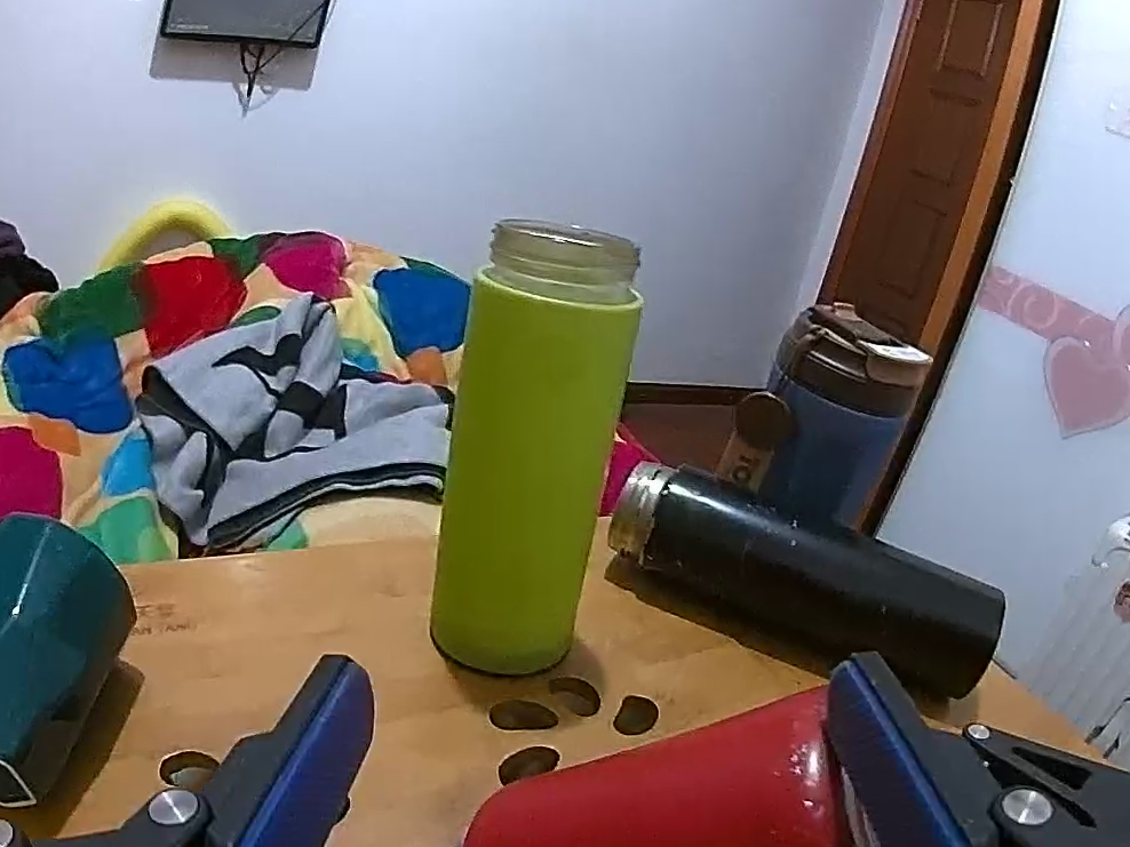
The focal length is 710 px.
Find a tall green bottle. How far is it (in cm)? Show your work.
Position in the image: (535, 460)
Opposite edges: (451, 438), (608, 462)
Apparent size = √((608 − 451)² + (462 − 438)²) = 159 px
Actual size ≈ 5.9 cm
Distance = focal length × actual size ÷ apparent size = 710 × 5.9 ÷ 159 = 26.3 cm
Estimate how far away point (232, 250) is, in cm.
78.5
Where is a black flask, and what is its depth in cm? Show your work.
Position in the image: (804, 581)
Opposite edges: (782, 635), (825, 527)
Apparent size = √((825 − 782)² + (635 − 527)²) = 116 px
Actual size ≈ 6.0 cm
Distance = focal length × actual size ÷ apparent size = 710 × 6.0 ÷ 116 = 36.7 cm
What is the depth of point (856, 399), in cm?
34.6
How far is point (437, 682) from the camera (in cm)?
28.1
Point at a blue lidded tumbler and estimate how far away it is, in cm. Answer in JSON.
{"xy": [838, 416], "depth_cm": 35.2}
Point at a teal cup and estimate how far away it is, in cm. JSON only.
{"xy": [22, 642], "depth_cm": 16.4}
